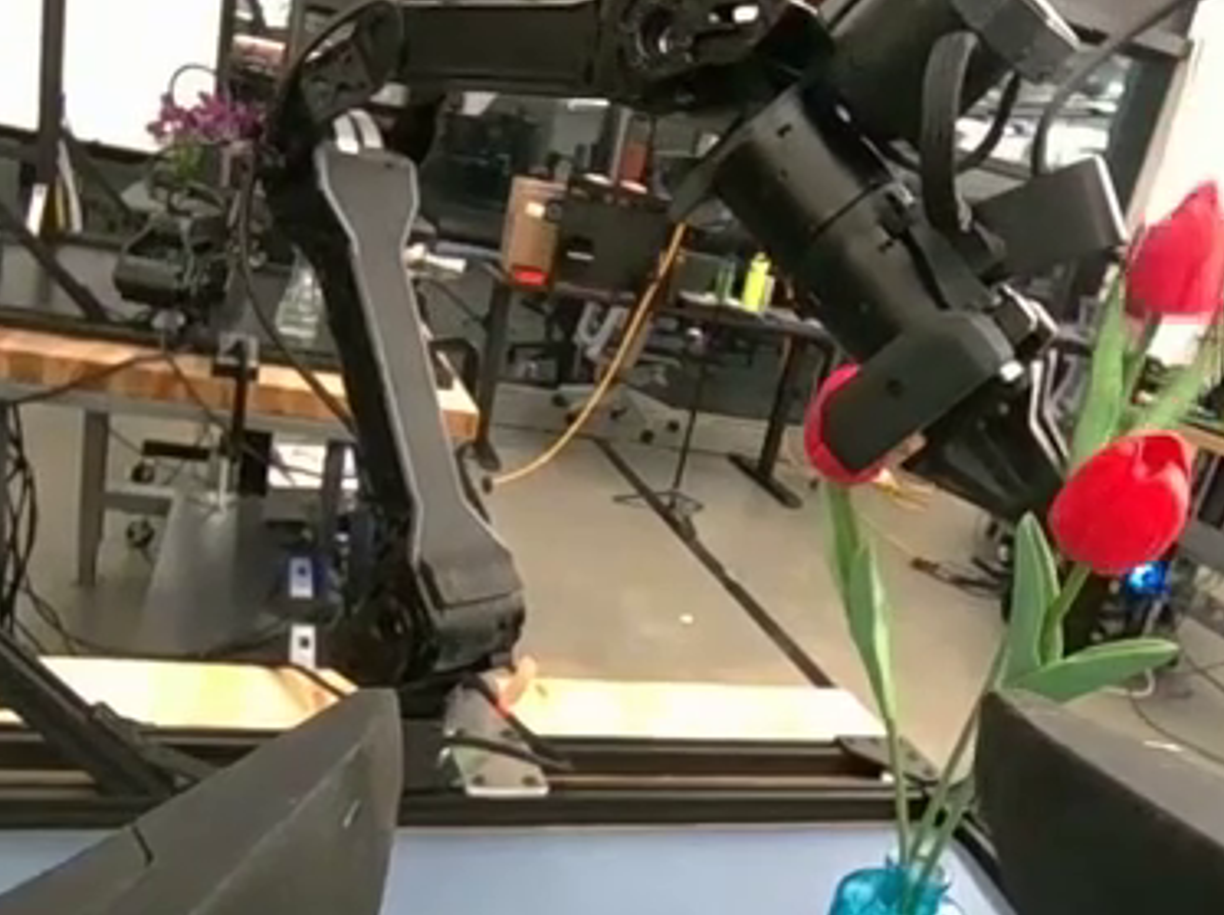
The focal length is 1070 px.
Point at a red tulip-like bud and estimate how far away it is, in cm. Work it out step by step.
Position in the image: (1120, 509)
Edges: (1072, 559), (1186, 445)
Size in the image = √((1186 - 1072)² + (559 - 445)²) = 161 px
True size ≈ 4.6 cm
Distance from the camera = focal length · true size / size in the image = 1070 · 4.6 / 161 = 30.6 cm
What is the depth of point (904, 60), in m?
0.37
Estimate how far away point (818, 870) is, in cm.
64.5
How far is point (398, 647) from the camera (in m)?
0.58
